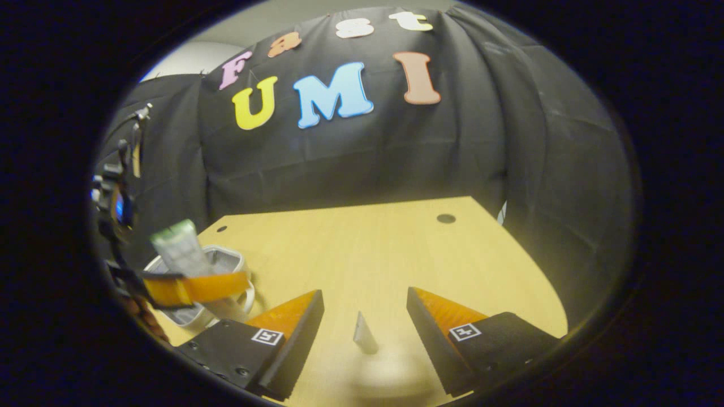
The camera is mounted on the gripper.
Along the camera's viewing axis, the suitcase located at <226, 263> is 12.8 inches out.
Of the two, the point at <303, 234> and the point at <423, 169>, the farther is the point at <423, 169>.
The camera sees the point at <377, 248> at a depth of 14.8 inches.
